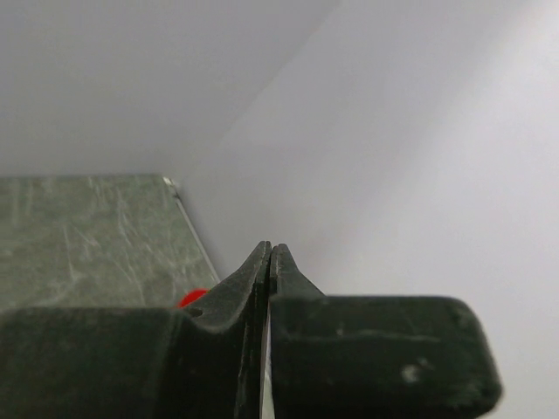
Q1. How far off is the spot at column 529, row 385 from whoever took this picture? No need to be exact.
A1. About 47 centimeters

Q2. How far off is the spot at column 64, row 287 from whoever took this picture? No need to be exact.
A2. About 52 centimeters

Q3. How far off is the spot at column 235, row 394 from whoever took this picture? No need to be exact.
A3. About 6 centimeters

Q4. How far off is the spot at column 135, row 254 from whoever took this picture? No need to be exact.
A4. About 63 centimeters

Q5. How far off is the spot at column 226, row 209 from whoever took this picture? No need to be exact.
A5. About 75 centimeters

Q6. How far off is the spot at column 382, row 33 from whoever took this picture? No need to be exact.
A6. About 53 centimeters

